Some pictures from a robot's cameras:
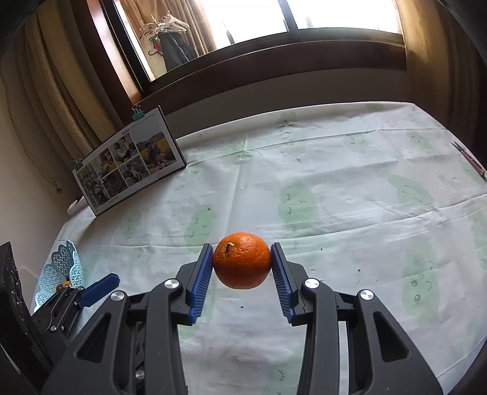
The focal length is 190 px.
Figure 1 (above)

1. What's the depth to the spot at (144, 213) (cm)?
Approx. 30.4 cm
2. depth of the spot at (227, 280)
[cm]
Approx. 11.0 cm
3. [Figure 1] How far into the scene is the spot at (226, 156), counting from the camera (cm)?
Approx. 33.8 cm
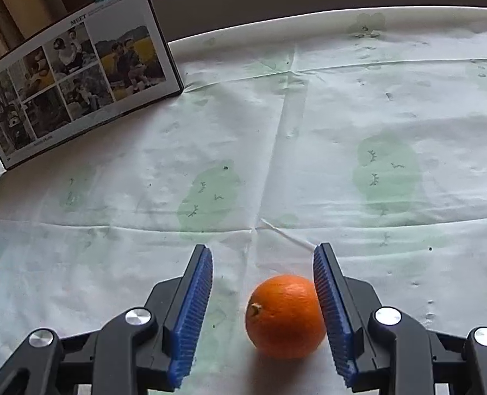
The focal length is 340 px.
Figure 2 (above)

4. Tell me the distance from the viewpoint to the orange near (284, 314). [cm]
Approx. 12.8 cm
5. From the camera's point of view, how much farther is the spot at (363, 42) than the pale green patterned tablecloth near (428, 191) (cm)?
Approx. 13.9 cm
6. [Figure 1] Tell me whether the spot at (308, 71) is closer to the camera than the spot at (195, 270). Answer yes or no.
No
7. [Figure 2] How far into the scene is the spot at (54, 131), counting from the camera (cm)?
Approx. 37.7 cm
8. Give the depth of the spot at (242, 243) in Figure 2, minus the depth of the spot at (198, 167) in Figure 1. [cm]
-14.5 cm
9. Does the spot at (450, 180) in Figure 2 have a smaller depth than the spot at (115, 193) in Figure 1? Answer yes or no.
Yes
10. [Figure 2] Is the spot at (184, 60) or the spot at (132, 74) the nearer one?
The spot at (132, 74)
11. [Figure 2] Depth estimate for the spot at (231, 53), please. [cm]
Approx. 38.8 cm
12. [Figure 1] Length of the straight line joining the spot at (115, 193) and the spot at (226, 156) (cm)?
Approx. 28.1 cm
